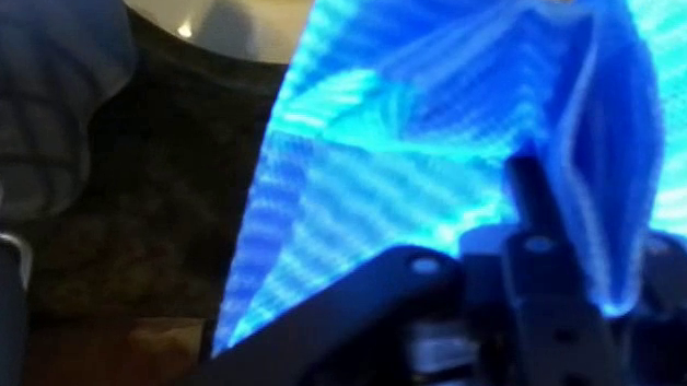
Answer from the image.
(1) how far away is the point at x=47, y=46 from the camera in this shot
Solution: About 26.6 centimeters.
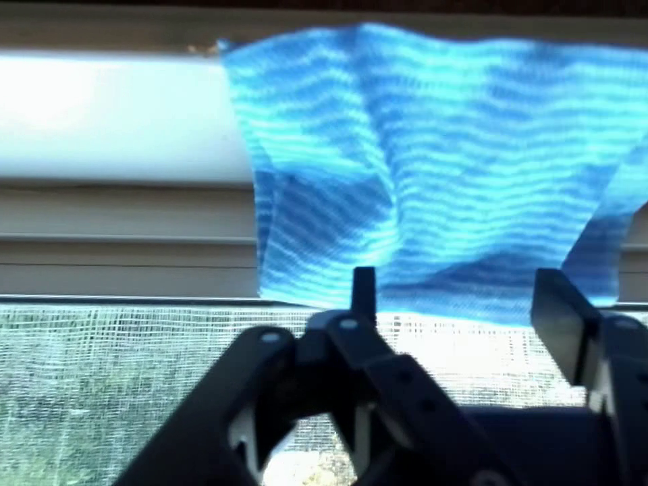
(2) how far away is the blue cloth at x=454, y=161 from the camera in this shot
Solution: About 15.8 centimeters.
